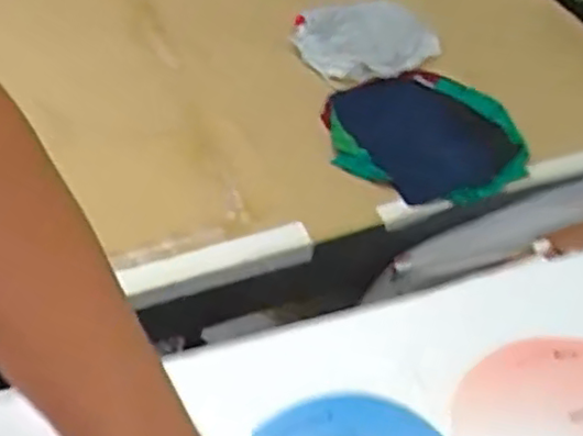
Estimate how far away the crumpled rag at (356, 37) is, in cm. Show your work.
Endpoints: (295, 48), (436, 34)
True size: about 15.4 cm
Size in the image = sqrt((436 - 295)^2 + (48 - 34)^2) = 142 px
Focal length: about 720 px
Depth = focal length * true size / size in the image = 720 * 15.4 / 142 = 78.1 cm
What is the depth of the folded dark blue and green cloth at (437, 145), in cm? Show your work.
Endpoints: (330, 139), (524, 139)
True size: about 18.5 cm
Size in the image = 524 - 330 = 194 px
Depth = focal length * true size / size in the image = 720 * 18.5 / 194 = 68.7 cm
